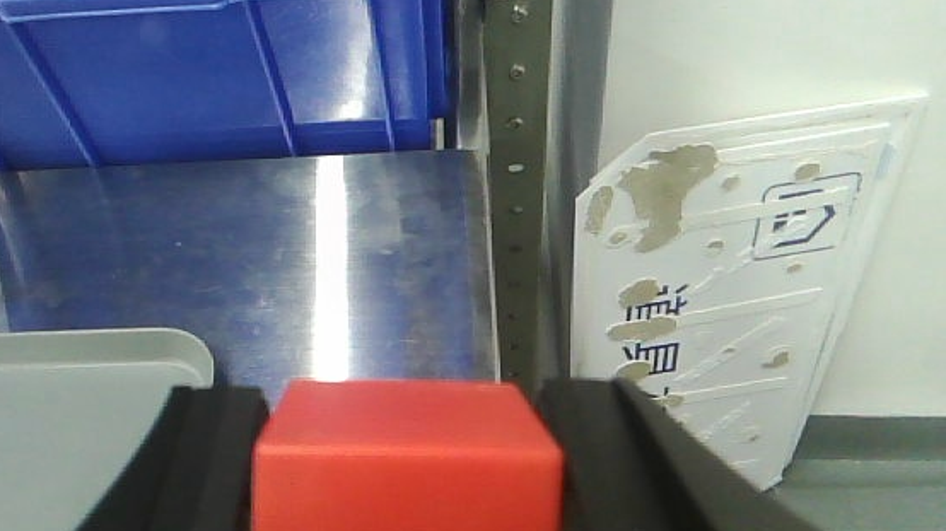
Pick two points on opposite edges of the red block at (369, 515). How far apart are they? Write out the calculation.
Actual span ≈ 3.3 cm
Opposite edges: (251, 515), (562, 515)
Span in the image = 562 - 251 = 311 px
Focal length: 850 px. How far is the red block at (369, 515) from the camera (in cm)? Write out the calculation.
Depth = focal length · actual span / span in the image = 850 · 3.3 / 311 = 9.0 cm
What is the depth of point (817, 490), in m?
1.181
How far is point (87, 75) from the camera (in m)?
0.512
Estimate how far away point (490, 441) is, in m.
0.092
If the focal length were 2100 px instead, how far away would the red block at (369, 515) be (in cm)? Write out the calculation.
Depth = focal length · actual span / span in the image = 2100 · 3.3 / 311 = 22.3 cm
